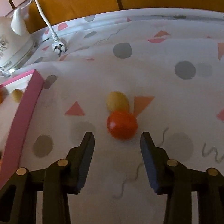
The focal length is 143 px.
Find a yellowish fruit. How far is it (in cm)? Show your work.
Pixel: (117, 101)
Endpoints: (106, 103), (128, 101)
Size in pixels = √((128 − 106)² + (103 − 101)²) = 22 px
Physical size ≈ 2.4 cm
Distance = focal length × physical size / size in pixels = 143 × 2.4 / 22 = 15.6 cm
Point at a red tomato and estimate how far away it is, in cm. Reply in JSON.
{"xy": [121, 124], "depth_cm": 12.8}
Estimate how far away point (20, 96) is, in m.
0.209
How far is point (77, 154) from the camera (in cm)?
8.5
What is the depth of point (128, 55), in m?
0.214
